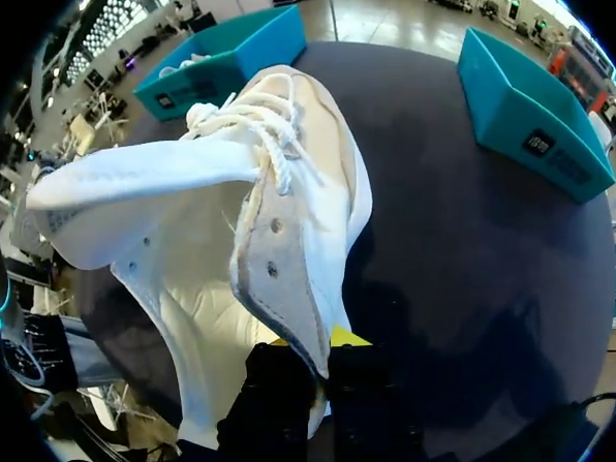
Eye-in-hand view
What's the distance from my viewpoint to the spot at pixel (x=421, y=416)?
A: 0.062 m B: 0.177 m C: 0.036 m D: 0.104 m

B: 0.177 m

depth of the spot at pixel (x=433, y=193)
A: 0.576 m B: 0.262 m

B: 0.262 m

Find the distance between the spot at pixel (x=458, y=275) and the camera.
A: 0.457 m B: 0.055 m C: 0.225 m D: 0.111 m

C: 0.225 m

how far is the spot at pixel (x=421, y=416) from the spot at pixel (x=388, y=178) in real life
A: 0.475 m B: 0.334 m

B: 0.334 m

the camera and the spot at pixel (x=355, y=277) less than 0.2 m apart?
A: Yes B: No

B: No

Quick one: depth of the spot at pixel (x=388, y=178)?
A: 0.134 m B: 0.064 m C: 0.281 m

C: 0.281 m

